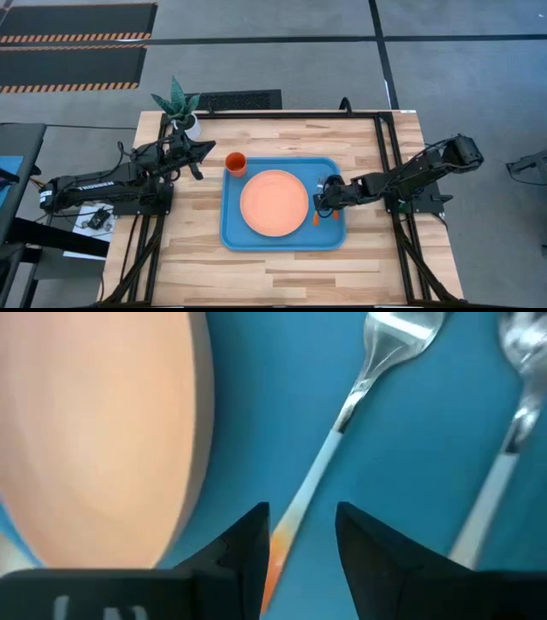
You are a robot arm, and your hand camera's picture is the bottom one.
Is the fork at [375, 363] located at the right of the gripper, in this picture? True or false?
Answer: true
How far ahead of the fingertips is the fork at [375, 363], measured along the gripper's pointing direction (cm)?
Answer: ~2.0 cm
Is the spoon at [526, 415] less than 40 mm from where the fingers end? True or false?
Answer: false
